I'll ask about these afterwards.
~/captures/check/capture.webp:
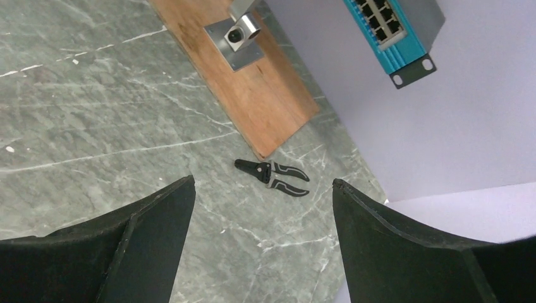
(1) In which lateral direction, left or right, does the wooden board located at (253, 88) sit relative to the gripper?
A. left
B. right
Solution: A
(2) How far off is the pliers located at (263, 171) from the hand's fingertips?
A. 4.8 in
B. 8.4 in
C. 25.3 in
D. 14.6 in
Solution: D
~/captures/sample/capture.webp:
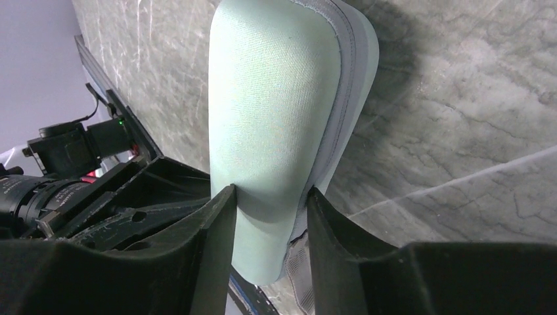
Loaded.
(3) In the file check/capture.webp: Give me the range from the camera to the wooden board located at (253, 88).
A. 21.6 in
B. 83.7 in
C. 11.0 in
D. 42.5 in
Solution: A
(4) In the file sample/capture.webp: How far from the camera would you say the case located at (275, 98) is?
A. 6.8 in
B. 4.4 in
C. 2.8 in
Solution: B
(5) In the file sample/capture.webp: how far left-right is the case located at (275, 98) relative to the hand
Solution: right: 0.1 in
